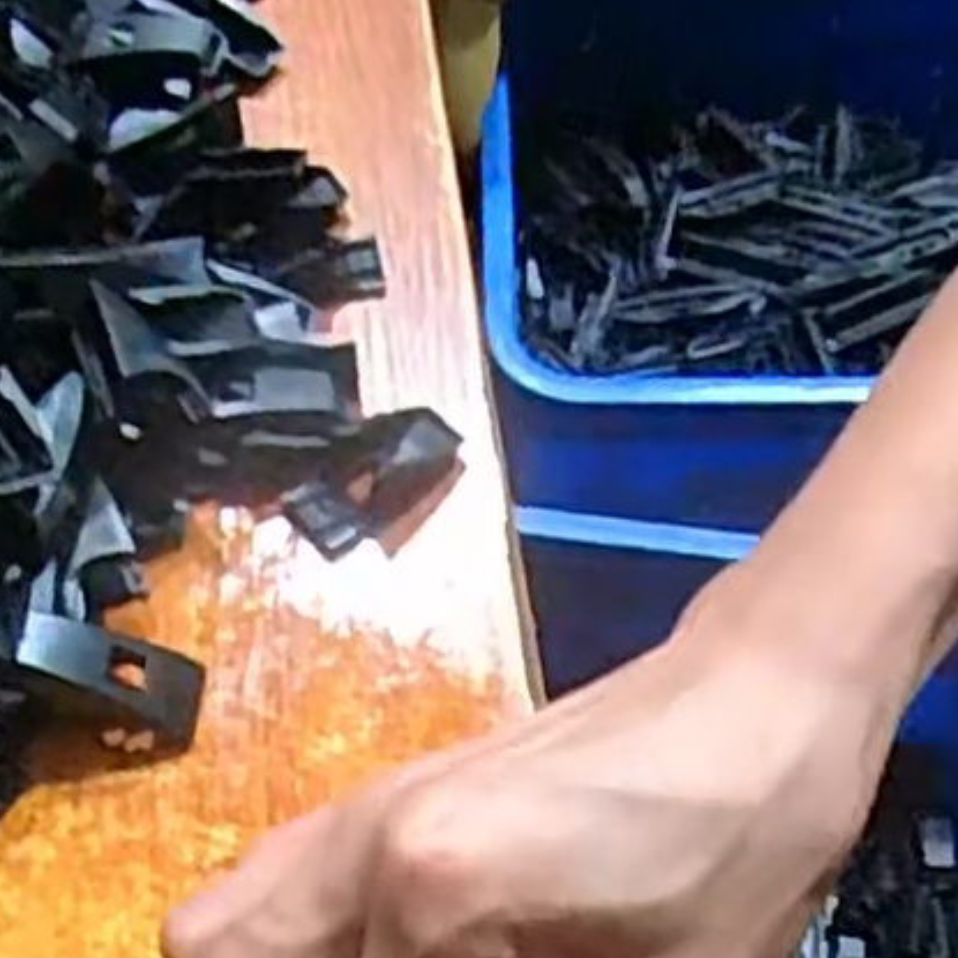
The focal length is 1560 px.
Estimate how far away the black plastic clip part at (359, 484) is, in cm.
35.3
